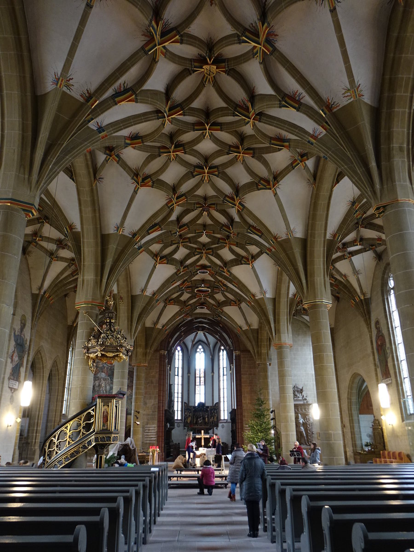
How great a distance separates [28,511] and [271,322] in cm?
1749

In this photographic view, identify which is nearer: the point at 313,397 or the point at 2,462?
the point at 2,462

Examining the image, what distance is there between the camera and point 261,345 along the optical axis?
26031mm

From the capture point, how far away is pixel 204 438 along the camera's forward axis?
106ft

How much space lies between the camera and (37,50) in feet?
28.4

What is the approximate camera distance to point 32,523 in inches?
104

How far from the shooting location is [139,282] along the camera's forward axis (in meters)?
20.5

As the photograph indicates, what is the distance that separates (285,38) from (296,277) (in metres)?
7.60

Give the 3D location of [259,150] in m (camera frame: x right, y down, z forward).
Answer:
(1.70, -4.10, 13.66)

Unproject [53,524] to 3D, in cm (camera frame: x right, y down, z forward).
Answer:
(-97, 157, 266)

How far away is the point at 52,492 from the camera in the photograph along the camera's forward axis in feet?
14.1

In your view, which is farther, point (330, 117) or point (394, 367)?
point (394, 367)

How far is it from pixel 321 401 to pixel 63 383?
16.2m

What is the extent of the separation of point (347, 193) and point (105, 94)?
830 centimetres

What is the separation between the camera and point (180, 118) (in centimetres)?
1271

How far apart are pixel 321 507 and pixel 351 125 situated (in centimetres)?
859

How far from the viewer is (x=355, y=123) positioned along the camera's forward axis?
9.56m

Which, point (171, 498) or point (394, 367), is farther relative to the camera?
point (394, 367)

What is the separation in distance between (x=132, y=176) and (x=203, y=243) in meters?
7.68

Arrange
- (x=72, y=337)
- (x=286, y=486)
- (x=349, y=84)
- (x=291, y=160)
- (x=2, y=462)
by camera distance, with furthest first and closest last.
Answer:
(x=72, y=337) > (x=2, y=462) > (x=291, y=160) > (x=349, y=84) > (x=286, y=486)

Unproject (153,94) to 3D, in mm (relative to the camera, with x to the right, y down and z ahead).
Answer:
(-1415, -4822, 11164)

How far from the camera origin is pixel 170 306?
27.8 m

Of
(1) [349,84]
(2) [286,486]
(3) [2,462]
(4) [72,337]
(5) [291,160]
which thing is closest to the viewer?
(2) [286,486]
